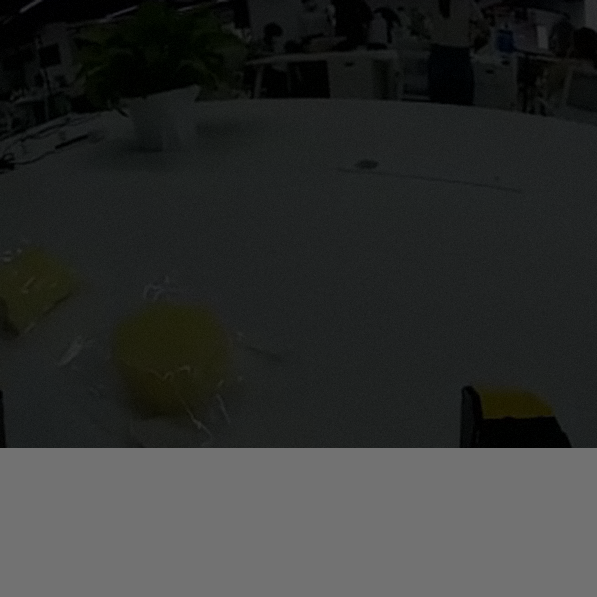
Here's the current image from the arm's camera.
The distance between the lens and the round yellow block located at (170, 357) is 0.220 m.
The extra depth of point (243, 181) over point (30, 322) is 0.293 m.
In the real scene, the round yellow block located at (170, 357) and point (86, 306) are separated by 0.160 m, point to point.
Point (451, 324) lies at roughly 0.283 m from the camera.
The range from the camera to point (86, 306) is 0.322 m.
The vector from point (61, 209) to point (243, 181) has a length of 0.309 m.
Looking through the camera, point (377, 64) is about 2.890 m away.
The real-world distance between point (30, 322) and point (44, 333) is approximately 0.022 m.
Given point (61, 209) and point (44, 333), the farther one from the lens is point (61, 209).
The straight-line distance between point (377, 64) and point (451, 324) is 2.984 m.
